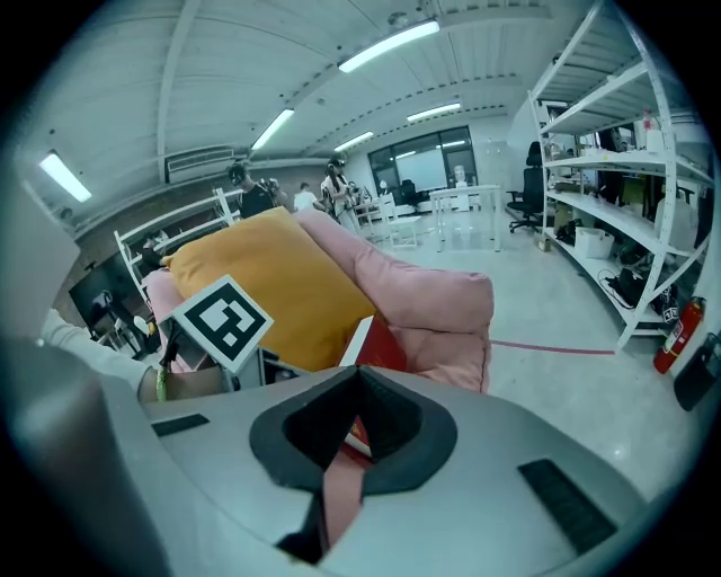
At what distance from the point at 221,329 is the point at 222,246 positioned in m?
0.314

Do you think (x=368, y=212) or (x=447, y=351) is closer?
(x=447, y=351)

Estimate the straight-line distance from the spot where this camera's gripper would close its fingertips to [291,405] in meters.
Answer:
0.050

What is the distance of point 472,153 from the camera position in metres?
3.311

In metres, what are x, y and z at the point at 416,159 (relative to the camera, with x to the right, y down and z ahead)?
(1.539, -3.604, 4.022)

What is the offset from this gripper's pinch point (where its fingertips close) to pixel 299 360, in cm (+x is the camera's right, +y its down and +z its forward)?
(-11.8, 9.3, 20.8)

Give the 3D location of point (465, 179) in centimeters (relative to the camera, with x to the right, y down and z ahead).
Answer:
(280.9, -290.1, 372.4)

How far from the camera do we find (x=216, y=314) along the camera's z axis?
11.1 cm

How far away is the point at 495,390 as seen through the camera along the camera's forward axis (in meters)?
0.570

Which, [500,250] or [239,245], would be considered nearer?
[239,245]

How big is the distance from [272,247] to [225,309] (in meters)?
0.292

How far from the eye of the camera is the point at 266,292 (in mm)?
328

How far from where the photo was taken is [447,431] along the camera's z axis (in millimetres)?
45

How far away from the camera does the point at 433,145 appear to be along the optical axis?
3649 mm

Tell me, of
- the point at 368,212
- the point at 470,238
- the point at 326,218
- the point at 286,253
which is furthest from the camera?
the point at 368,212

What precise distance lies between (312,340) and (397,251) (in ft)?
7.665

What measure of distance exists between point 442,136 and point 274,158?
437.5cm

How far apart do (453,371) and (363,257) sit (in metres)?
0.399

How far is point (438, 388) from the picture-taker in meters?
0.076

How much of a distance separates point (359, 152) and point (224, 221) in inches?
174.45

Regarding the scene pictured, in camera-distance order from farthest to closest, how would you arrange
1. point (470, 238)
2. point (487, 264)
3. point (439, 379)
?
point (470, 238) > point (487, 264) > point (439, 379)

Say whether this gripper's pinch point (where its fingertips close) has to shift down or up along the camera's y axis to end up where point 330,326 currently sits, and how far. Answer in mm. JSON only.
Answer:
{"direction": "down", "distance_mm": 35}

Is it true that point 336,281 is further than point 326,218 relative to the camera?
No

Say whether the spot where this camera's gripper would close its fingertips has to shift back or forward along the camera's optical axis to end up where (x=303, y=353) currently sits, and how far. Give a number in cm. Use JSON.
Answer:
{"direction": "forward", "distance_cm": 21.8}

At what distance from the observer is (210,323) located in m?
0.103

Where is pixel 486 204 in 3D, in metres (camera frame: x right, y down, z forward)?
(3.223, -2.143, 3.580)

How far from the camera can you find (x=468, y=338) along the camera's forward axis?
37.8cm
